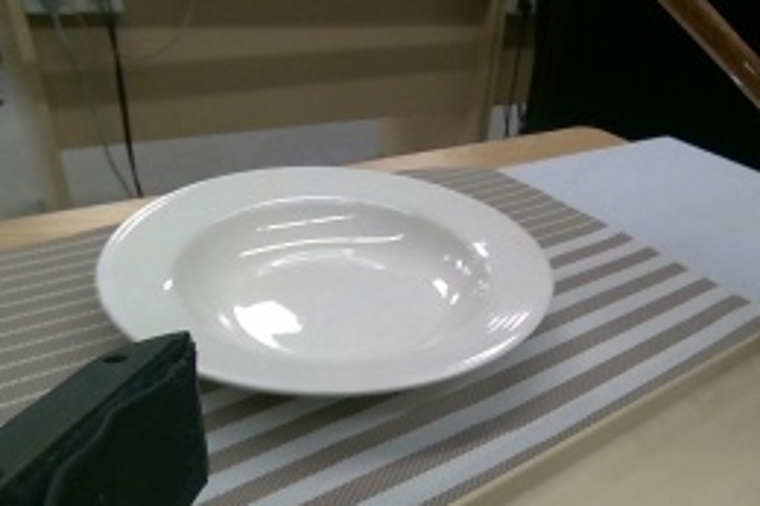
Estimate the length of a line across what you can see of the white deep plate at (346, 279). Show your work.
Real span ≈ 20.2 cm
Edge pixels: (97, 280), (551, 280)
Span in pixels = 551 - 97 = 454 px
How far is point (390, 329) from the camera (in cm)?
31.1
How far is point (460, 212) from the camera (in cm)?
36.8
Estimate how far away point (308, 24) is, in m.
1.488
